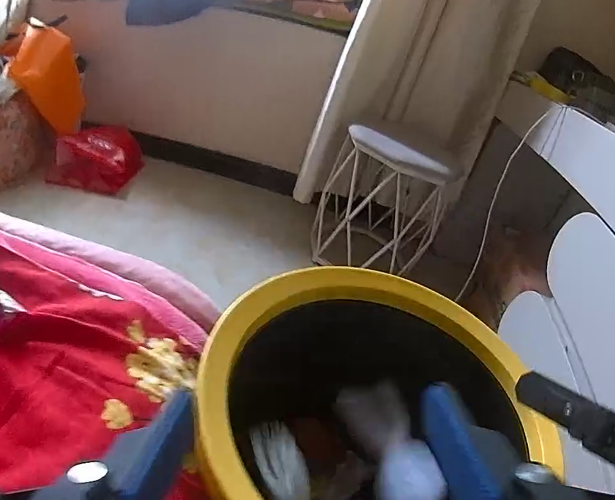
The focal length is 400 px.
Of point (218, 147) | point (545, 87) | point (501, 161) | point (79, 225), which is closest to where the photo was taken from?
point (545, 87)

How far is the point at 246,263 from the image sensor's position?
113.7 centimetres

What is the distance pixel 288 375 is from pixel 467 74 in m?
1.12

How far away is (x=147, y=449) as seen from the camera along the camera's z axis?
0.262 ft

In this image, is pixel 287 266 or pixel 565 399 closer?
pixel 565 399

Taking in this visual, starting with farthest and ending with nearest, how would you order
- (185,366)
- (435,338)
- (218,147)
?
(218,147) > (435,338) > (185,366)

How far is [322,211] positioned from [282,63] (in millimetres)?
538

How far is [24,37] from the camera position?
935 mm

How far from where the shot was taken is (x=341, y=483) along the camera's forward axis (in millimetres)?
360

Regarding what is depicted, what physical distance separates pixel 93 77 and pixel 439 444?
1.68m

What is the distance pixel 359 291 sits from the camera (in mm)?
325

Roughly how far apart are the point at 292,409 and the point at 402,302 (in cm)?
15.2

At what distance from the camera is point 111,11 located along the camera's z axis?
1162 millimetres

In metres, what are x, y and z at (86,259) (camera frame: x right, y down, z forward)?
(-0.180, 0.003, 0.287)

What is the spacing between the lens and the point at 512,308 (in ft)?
2.45

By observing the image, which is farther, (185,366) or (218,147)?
(218,147)

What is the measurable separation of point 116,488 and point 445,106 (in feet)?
4.24

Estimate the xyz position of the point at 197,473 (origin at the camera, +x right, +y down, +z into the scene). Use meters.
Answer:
(-0.063, 0.125, 0.192)

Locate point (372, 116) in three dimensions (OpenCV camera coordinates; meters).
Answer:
(0.198, -0.414, 1.159)

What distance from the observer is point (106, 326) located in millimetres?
230

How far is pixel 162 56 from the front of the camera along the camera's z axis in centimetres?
125.8

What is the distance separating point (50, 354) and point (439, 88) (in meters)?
1.23
